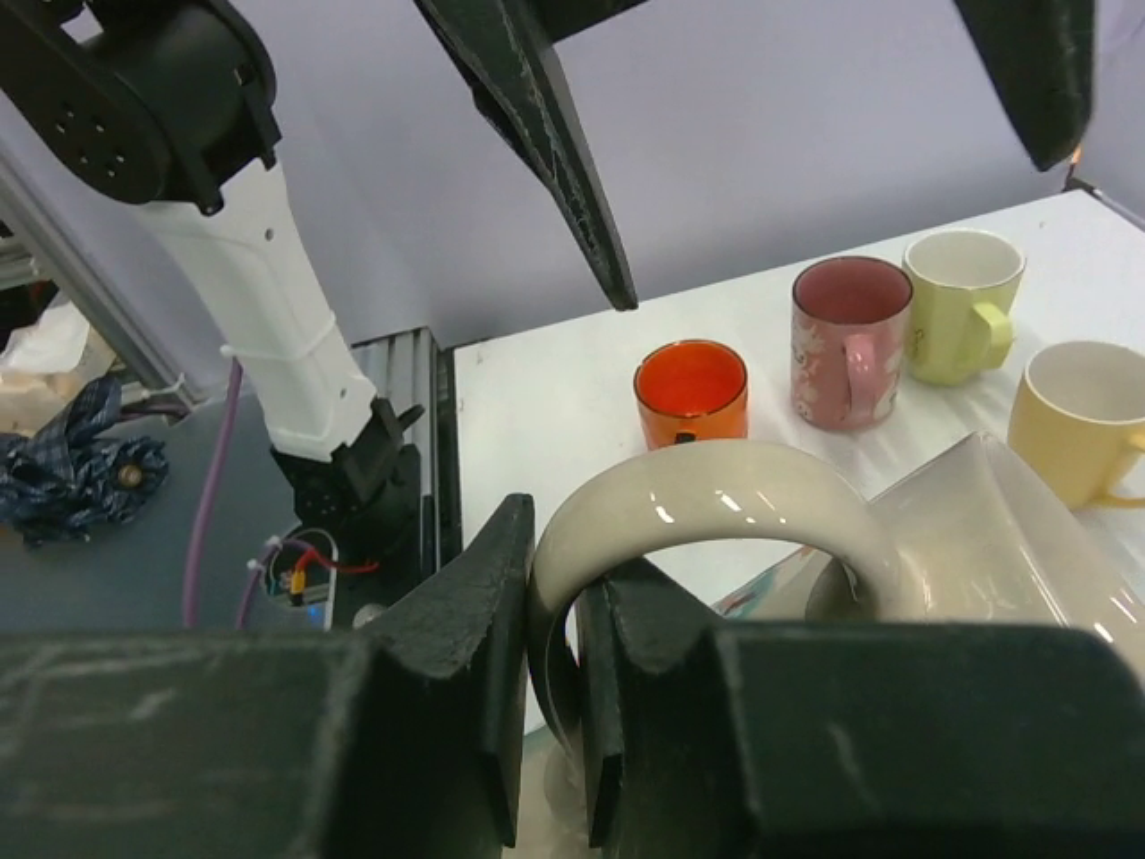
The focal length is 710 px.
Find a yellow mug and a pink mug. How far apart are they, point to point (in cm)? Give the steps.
Yellow mug: pixel (1056, 419), depth ≈ 43.8 cm
Pink mug: pixel (852, 299), depth ≈ 54.0 cm
Offset in the image plane ≈ 12.9 cm
Depth offset = 54.0 - 43.8 = 10.2 cm
Total distance = √(offset in the image plane² + depth offset²) = √(12.9² + 10.2²) = 16.4 cm
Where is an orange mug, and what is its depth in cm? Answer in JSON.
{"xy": [689, 385], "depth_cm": 59.8}
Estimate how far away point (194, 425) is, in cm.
77.5
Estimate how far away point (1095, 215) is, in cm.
71.0
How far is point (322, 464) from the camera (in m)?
0.485
